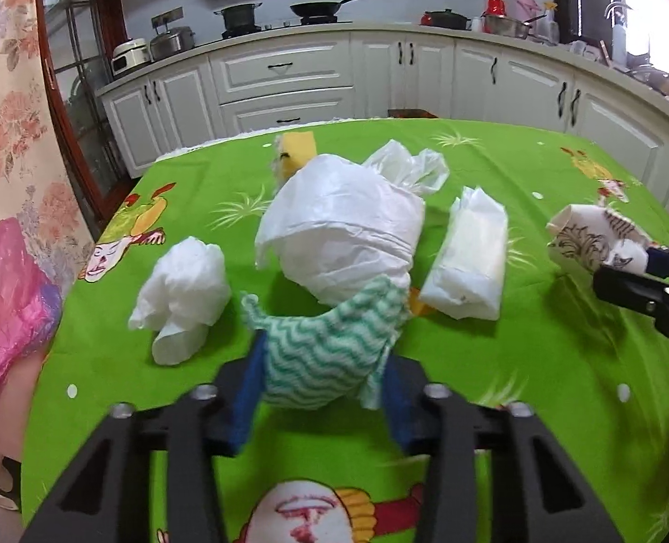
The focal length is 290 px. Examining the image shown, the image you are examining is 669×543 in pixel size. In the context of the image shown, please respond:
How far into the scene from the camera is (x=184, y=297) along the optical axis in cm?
12.9

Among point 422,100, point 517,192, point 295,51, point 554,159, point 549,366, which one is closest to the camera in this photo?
point 549,366

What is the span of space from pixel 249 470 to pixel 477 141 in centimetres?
39.4

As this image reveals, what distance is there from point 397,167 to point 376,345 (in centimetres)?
11.4

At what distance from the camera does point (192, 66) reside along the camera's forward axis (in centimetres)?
111.5

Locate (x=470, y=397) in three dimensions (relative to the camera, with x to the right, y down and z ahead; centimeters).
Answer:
(6.5, 6.0, 11.8)

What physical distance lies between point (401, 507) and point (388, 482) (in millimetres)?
14

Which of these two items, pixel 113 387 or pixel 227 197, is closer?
pixel 113 387

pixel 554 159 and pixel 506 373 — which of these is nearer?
pixel 506 373

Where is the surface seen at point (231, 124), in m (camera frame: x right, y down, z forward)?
(-0.571, -0.828, 1.405)

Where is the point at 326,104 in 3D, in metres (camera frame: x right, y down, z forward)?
(-0.032, -0.904, 1.386)

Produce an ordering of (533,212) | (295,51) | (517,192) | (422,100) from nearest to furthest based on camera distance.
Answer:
(533,212)
(517,192)
(295,51)
(422,100)

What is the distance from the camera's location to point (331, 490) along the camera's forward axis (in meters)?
0.096

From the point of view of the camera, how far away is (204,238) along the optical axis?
0.208 metres

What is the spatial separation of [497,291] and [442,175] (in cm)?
9.0

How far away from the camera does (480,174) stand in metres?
0.250

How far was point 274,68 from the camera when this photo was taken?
1.208 meters

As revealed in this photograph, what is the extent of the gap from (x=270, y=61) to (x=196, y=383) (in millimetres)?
1564

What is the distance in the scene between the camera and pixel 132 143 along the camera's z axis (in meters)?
1.353

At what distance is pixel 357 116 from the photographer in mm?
1452

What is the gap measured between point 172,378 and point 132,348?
4.1cm

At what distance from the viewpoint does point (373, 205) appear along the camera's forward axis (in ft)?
0.418
